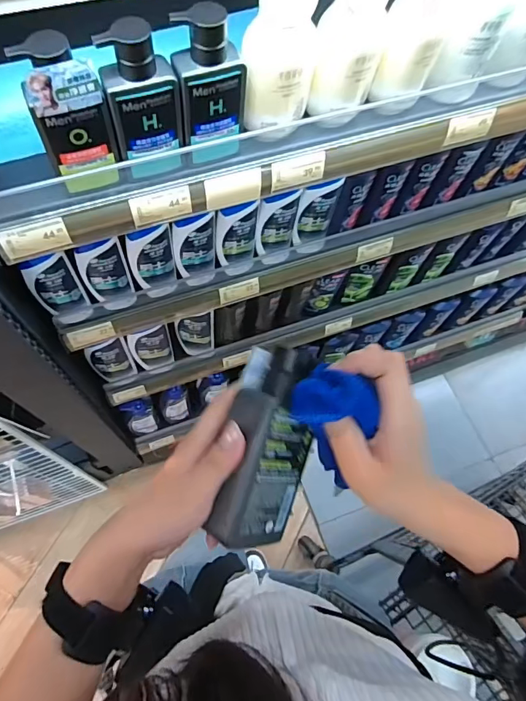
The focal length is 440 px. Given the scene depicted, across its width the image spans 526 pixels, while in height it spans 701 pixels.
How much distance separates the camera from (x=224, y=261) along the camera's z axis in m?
0.664

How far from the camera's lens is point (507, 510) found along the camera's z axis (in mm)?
1182

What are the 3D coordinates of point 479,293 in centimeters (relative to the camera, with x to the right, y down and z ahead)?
(56.0, -15.0, 118.6)

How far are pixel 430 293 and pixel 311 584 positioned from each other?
79.5 centimetres

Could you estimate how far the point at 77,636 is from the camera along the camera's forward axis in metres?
0.275

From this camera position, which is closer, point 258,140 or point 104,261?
point 258,140

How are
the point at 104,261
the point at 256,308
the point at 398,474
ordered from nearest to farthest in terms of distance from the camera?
the point at 398,474, the point at 104,261, the point at 256,308

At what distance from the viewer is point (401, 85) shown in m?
0.494

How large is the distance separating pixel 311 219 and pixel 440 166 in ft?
0.666

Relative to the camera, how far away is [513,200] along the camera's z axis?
82.4 cm

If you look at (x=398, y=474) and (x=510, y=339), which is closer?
(x=398, y=474)

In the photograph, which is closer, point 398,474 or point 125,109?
point 398,474

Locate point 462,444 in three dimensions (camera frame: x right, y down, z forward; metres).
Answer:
(0.641, 0.304, 1.471)

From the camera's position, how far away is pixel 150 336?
76.7 cm

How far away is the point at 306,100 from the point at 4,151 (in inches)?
12.78

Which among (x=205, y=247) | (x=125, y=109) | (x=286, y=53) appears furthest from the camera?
(x=205, y=247)

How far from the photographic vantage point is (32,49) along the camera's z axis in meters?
0.326

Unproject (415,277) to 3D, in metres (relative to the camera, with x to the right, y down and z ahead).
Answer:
(0.332, -0.162, 0.994)

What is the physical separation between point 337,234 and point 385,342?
0.546 metres

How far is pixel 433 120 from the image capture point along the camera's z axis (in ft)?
1.838

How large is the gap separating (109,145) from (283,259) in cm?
35.3

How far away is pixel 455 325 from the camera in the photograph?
130.8 centimetres

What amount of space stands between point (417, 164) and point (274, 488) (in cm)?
53.8
